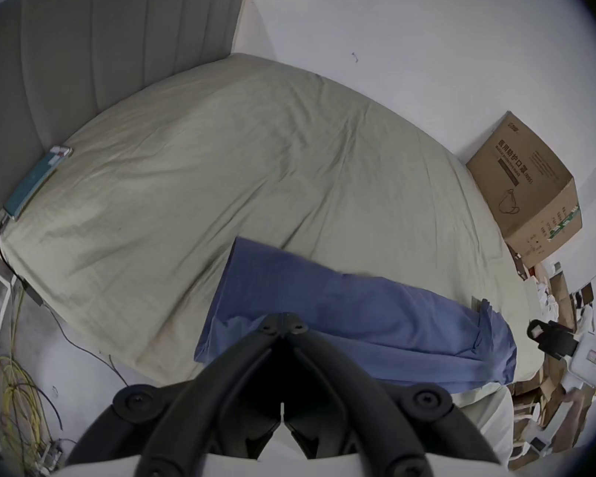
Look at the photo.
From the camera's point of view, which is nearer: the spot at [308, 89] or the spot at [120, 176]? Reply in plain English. Should be the spot at [120, 176].
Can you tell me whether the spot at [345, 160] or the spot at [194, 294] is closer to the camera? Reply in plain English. That would be the spot at [194, 294].
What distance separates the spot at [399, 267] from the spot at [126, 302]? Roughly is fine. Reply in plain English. I'd say 37 cm.
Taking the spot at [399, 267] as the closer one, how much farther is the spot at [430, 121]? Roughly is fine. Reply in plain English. 58 cm.
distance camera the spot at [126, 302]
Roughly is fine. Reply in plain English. Looks like 16 cm.
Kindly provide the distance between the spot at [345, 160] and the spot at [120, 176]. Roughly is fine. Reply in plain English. Roughly 41 cm in a straight line.
